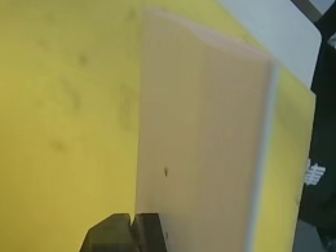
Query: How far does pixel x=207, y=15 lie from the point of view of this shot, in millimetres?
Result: 393 millimetres
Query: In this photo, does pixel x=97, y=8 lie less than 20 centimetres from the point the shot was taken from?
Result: no
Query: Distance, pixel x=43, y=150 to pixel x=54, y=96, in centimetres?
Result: 3.2 centimetres
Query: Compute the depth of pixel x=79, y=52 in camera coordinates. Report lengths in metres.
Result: 0.251 metres
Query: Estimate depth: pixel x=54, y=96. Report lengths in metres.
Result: 0.220 metres
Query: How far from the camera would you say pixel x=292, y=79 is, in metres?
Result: 0.419 metres
